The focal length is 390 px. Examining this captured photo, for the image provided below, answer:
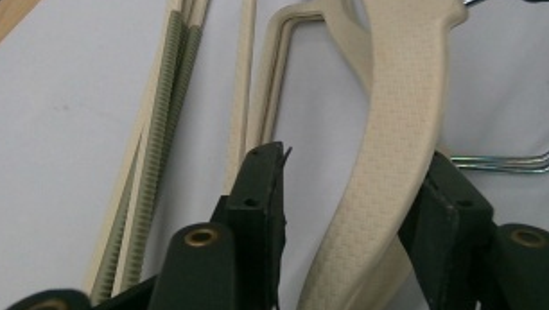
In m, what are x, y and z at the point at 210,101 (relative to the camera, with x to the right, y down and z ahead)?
(-0.029, -0.025, 0.180)

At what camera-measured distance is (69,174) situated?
0.193 m

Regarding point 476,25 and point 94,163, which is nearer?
point 476,25

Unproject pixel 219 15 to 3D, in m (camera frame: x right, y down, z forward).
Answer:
(-0.028, -0.072, 0.202)

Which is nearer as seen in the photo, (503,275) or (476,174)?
(503,275)

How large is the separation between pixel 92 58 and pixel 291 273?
16.9cm

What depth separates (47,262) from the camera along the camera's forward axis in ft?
0.576

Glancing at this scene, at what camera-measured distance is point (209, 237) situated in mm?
73

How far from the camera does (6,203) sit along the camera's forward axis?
0.656ft

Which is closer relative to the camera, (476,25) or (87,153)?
(476,25)

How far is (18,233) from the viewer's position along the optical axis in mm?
189

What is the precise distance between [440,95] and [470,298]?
0.135ft

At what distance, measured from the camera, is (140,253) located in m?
0.160

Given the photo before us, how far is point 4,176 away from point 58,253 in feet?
0.211

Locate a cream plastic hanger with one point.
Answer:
(395, 117)

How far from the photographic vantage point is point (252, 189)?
0.081m

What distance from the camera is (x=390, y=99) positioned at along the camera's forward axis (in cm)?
8.8

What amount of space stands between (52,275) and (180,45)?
11.8 centimetres
